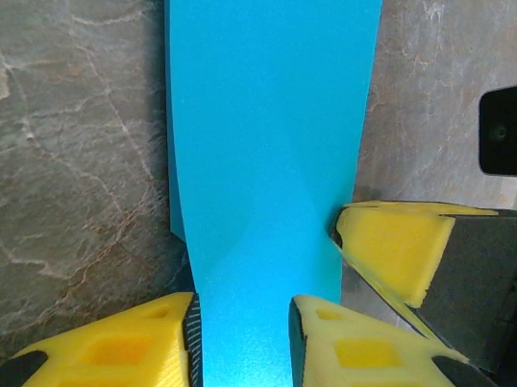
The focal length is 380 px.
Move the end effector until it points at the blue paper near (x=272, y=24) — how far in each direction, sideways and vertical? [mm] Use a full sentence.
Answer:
The horizontal and vertical correction to target the blue paper near (x=272, y=24) is 7 millimetres to the right and 65 millimetres up.
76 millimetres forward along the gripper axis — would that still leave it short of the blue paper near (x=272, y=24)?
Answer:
nope
